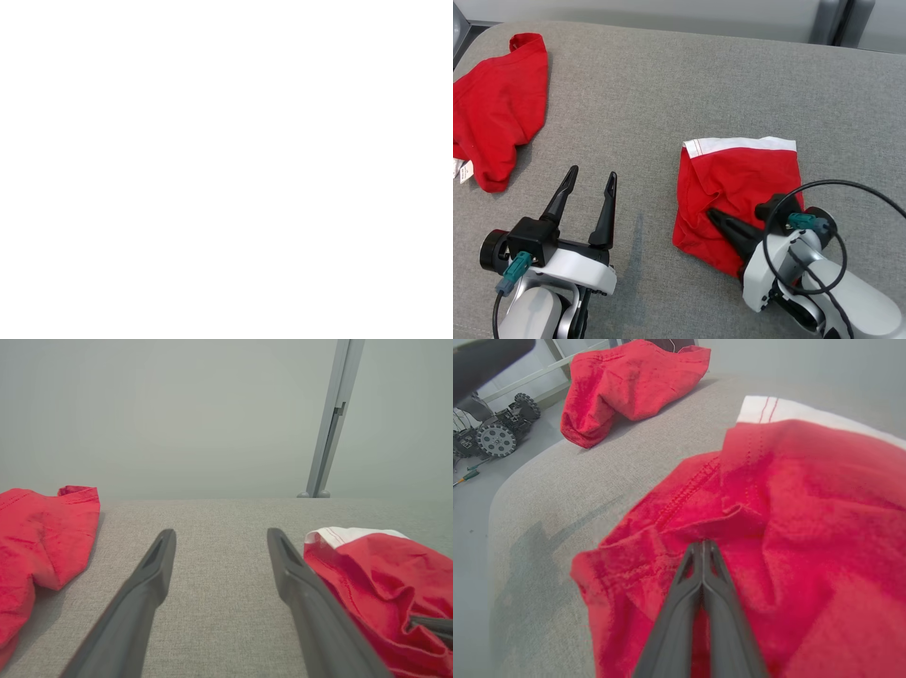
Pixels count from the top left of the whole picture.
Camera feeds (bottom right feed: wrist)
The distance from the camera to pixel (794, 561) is 0.08 m.
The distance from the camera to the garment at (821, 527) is 0.08 m.
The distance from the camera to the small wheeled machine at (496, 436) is 1.70 m.
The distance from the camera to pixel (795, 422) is 0.10 m.
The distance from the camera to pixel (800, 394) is 0.28 m.
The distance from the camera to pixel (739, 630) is 0.06 m.
